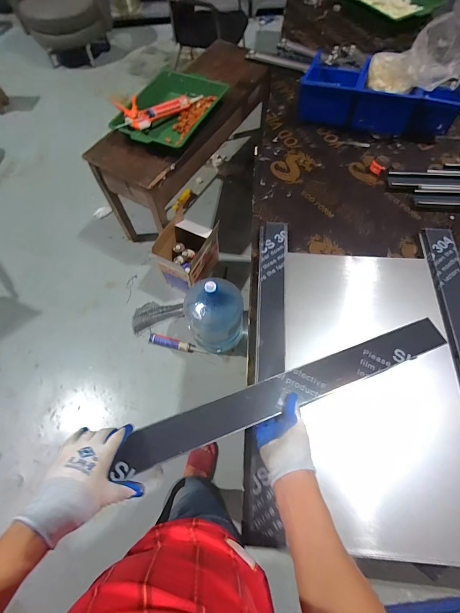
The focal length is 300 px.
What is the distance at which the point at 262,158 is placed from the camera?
1.054m

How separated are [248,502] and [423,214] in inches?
37.86

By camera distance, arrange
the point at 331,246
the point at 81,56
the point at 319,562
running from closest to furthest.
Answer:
1. the point at 319,562
2. the point at 331,246
3. the point at 81,56

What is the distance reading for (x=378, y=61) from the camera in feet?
3.306

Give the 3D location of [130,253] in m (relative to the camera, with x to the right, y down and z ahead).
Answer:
(-0.598, -0.319, 1.792)

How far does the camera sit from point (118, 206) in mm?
1580

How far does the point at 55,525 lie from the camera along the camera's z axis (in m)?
0.378

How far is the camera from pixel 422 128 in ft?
3.510

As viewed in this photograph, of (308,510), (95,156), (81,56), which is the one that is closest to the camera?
(308,510)

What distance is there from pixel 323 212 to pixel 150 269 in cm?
109.4

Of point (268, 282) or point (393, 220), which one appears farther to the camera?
point (393, 220)

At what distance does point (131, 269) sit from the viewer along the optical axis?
175.3 centimetres

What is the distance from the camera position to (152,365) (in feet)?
4.982

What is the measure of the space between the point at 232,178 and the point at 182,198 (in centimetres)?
39.5

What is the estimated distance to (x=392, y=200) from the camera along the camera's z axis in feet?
3.193

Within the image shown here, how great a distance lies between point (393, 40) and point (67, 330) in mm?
2041

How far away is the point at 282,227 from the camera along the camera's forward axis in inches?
35.47

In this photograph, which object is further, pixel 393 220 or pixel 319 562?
pixel 393 220

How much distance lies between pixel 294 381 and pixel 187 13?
7.502 ft

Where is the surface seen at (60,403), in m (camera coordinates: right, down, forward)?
(-0.812, 0.466, 1.435)

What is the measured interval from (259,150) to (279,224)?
35.5 centimetres

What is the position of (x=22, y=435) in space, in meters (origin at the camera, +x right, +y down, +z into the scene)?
(-0.950, 0.590, 1.368)

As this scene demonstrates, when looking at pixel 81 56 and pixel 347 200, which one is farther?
pixel 81 56
